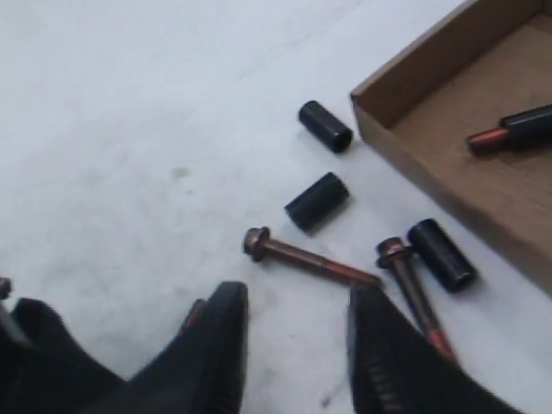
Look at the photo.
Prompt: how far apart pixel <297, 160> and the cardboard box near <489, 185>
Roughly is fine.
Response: 111 millimeters

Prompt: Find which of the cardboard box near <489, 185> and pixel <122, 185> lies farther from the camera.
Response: pixel <122, 185>

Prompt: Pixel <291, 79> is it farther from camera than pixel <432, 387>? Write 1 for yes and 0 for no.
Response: 1

